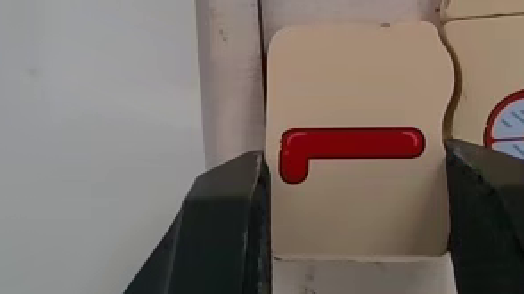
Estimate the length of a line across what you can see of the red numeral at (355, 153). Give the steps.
True span ≈ 2.0 cm
Endpoints: (280, 157), (420, 151)
Span in pixels = √((420 − 280)² + (157 − 151)²) = 140 px
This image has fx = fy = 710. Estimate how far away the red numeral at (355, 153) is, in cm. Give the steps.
Depth = focal length × true span / span in pixels = 710 × 2.0 / 140 = 10.1 cm
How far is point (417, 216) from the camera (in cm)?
9.9
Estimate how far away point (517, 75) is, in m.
0.107
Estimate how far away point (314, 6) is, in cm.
11.2
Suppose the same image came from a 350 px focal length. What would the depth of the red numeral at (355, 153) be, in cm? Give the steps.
Depth = focal length × true span / span in pixels = 350 × 2.0 / 140 = 5.0 cm
